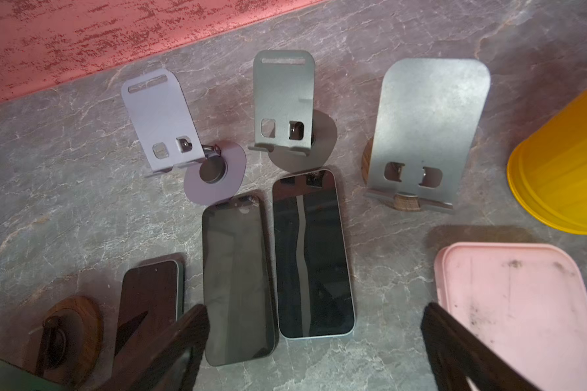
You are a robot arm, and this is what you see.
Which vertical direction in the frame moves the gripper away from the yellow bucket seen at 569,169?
Down.
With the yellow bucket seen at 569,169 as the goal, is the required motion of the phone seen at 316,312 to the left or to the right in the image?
Right.
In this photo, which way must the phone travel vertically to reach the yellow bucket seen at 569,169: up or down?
Up.
